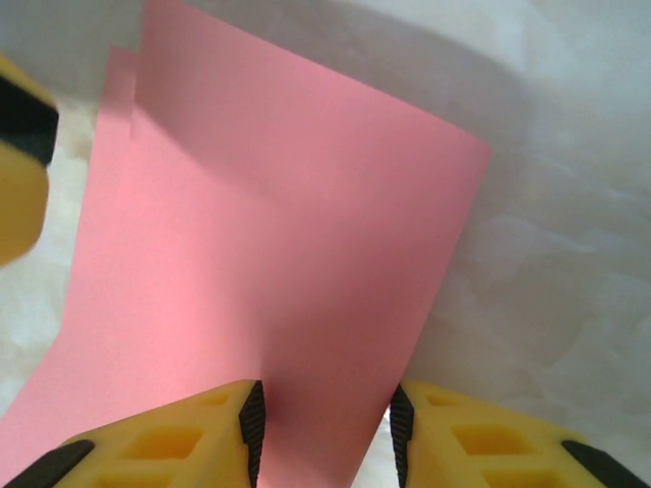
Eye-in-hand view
(1) which one is more distant point (629, 379) or point (79, 211)
Options: point (79, 211) | point (629, 379)
Solution: point (79, 211)
(2) How far is point (418, 464) from me, looking through this camera?
Options: 3 cm | 1 cm | 2 cm | 7 cm
Solution: 7 cm
(3) Looking at this photo, what's the depth of point (492, 408)?
Options: 7 cm | 3 cm | 2 cm
Solution: 7 cm
